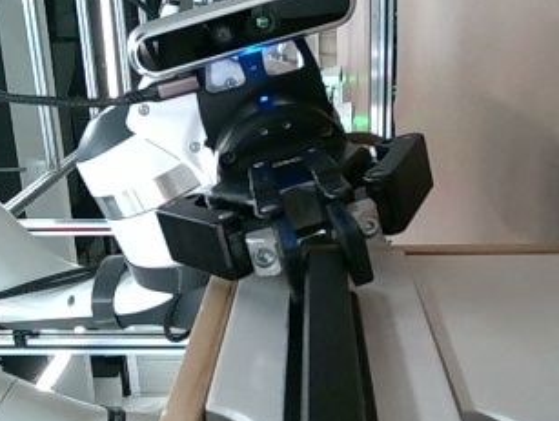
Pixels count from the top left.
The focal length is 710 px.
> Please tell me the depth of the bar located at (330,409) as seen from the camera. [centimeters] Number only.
16
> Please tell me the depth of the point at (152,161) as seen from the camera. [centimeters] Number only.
46
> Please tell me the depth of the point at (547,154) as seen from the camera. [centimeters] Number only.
47
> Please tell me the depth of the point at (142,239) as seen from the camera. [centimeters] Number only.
48
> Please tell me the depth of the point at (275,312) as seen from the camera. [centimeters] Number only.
28
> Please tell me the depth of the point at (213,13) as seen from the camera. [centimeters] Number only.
34
